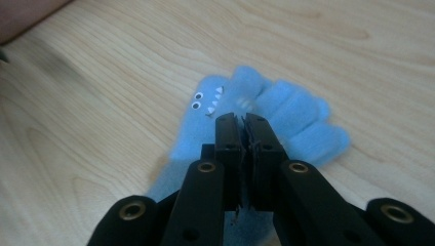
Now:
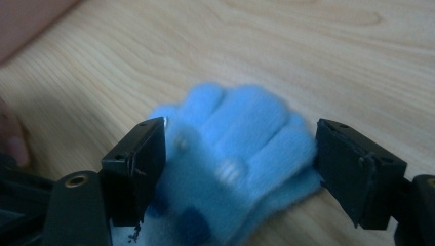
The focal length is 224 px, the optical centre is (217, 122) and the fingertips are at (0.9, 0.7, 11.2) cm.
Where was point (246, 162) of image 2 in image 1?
[288, 141]
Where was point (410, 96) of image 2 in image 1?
[392, 93]
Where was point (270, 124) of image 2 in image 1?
[307, 118]
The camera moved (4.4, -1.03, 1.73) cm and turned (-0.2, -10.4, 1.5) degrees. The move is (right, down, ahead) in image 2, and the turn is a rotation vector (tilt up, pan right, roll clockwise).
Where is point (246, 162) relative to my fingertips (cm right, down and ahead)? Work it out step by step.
Same point in image 1: (288, 141)
Lens distortion: small
With the camera's turn undone = (288, 141) rotated by (0.2, 10.4, -1.5) degrees = (337, 139)
Disparity in x = 337 - 246 = 91 px
Pixels from centre = 337 - 217 = 120 px
Depth = (focal length × move right - pixels from centre × move ahead) / disparity = (224 × 4.4 - 120 × 1.73) / 91 = (985.6 - 207.6) / 91 = 778 / 91 = 8.5 cm
Right of the camera = (x - centre x) × depth / focal length = (246 - 217) × 8.5 / 224 = 1.1 cm
Down from the camera = (y - centre y) × depth / focal length = (162 - 122) × 8.5 / 224 = 1.5 cm
Offset = (right, down, depth) - fingertips = (1.1, 1.5, 8.5) - (0.9, 0.7, 11.2) = (0.2, 0.8, -2.7) cm
Between the fingers? maybe
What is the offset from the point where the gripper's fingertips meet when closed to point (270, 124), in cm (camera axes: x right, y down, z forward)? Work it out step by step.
Same point in image 1: (307, 118)
Lens distortion: small
With the camera's turn undone = (307, 118) rotated by (0.2, 10.4, -1.5) degrees = (358, 114)
Disparity in x = 358 - 270 = 88 px
Pixels from centre = 358 - 217 = 141 px
Depth = (focal length × move right - pixels from centre × move ahead) / disparity = (224 × 4.4 - 141 × 1.73) / 88 = (985.6 - 243.93) / 88 = 741.67 / 88 = 8.4 cm
Right of the camera = (x - centre x) × depth / focal length = (270 - 217) × 8.4 / 224 = 2.0 cm
Down from the camera = (y - centre y) × depth / focal length = (124 - 122) × 8.4 / 224 = 0.1 cm
Offset = (right, down, depth) - fingertips = (2.0, 0.1, 8.4) - (0.9, 0.7, 11.2) = (1.1, -0.6, -2.8) cm
Between the fingers? maybe
